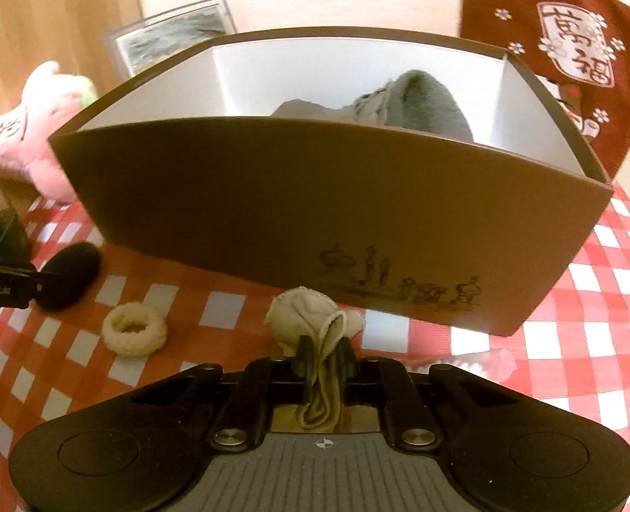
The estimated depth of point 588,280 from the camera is 18.4cm.
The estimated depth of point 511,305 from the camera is 14.5cm.
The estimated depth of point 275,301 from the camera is 15.6cm.
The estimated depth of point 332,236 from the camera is 15.2cm.
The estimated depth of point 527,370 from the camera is 15.2cm.
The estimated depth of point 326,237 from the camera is 15.3cm.
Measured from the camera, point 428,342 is 17.5cm away.
